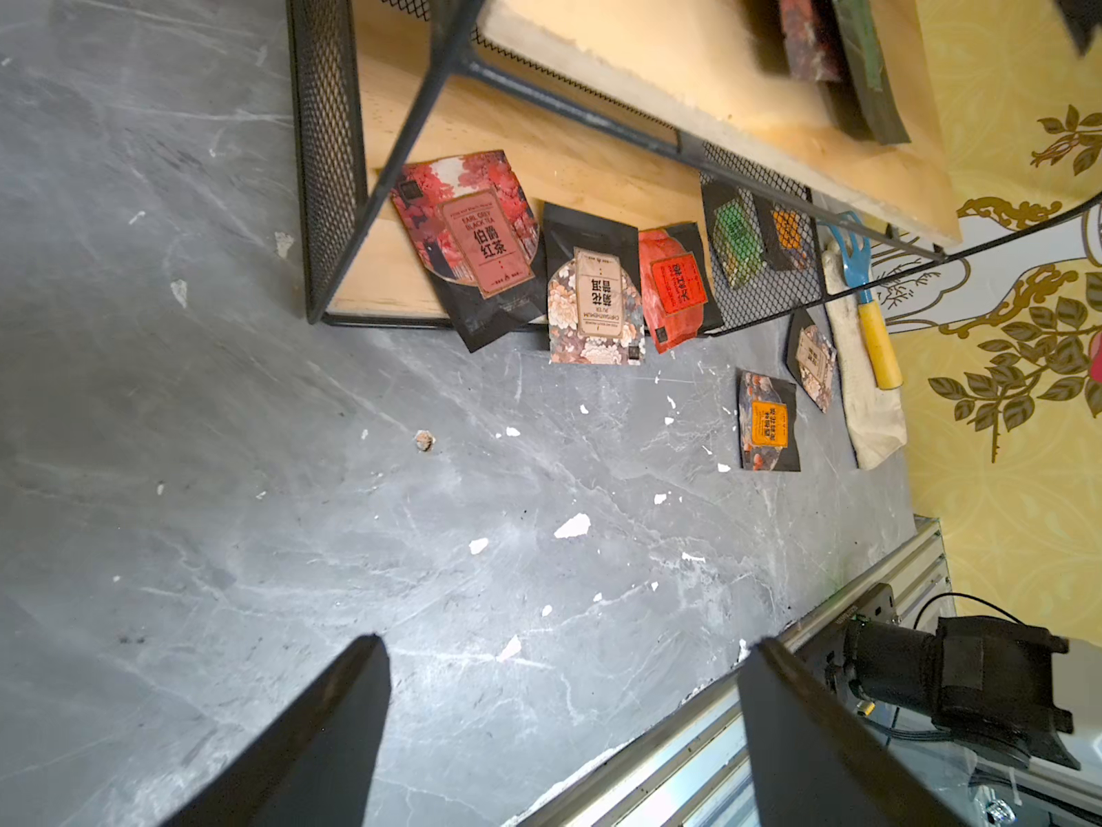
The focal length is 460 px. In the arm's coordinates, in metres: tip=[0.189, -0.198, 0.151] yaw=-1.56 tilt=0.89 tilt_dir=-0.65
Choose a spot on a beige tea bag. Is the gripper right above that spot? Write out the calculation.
Beige tea bag: at (594, 298)
Spot straight below the gripper: (367, 572)
Gap right in the picture ≈ 0.118 m
Gap up in the picture ≈ 0.143 m
Picture right, in the arm's axes = (cos(yaw), sin(yaw)) = (cos(-1.56), sin(-1.56)) = (0.011, -1.000)
Picture up, in the arm's axes = (-sin(yaw), cos(yaw)) = (1.000, 0.011)
Move = gap right × picture right + gap up × picture up = 0.118 × (0.011, -1.000) + 0.143 × (1.000, 0.011) = (0.144, -0.116) m
Target = tip + move = (0.189, -0.198) + (0.144, -0.116) = (0.333, -0.314) m
Distance to move = √(0.144² + (-0.116)²) = 0.185 m
Lined up (within 0.02 m)? 0.185 ≥ 0.02, so no
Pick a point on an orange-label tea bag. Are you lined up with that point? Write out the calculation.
Orange-label tea bag: at (770, 422)
Spot straight below the gripper: (367, 572)
Gap right in the picture ≈ 0.342 m
Gap up in the picture ≈ 0.091 m
Picture right, in the arm's axes = (cos(yaw), sin(yaw)) = (cos(-1.56), sin(-1.56)) = (0.011, -1.000)
Picture up, in the arm's axes = (-sin(yaw), cos(yaw)) = (1.000, 0.011)
Move = gap right × picture right + gap up × picture up = 0.342 × (0.011, -1.000) + 0.091 × (1.000, 0.011) = (0.095, -0.341) m
Target = tip + move = (0.189, -0.198) + (0.095, -0.341) = (0.284, -0.539) m
Distance to move = √(0.095² + (-0.341)²) = 0.354 m
Lined up (within 0.02 m)? 0.354 ≥ 0.02, so no
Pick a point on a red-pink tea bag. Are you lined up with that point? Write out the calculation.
Red-pink tea bag: at (474, 242)
Spot straight below the gripper: (367, 572)
Gap right in the picture ≈ 0.037 m
Gap up in the picture ≈ 0.153 m
Picture right, in the arm's axes = (cos(yaw), sin(yaw)) = (cos(-1.56), sin(-1.56)) = (0.011, -1.000)
Picture up, in the arm's axes = (-sin(yaw), cos(yaw)) = (1.000, 0.011)
Move = gap right × picture right + gap up × picture up = 0.037 × (0.011, -1.000) + 0.153 × (1.000, 0.011) = (0.153, -0.035) m
Target = tip + move = (0.189, -0.198) + (0.153, -0.035) = (0.342, -0.233) m
Distance to move = √(0.153² + (-0.035)²) = 0.157 m
Lined up (within 0.02 m)? 0.157 ≥ 0.02, so no
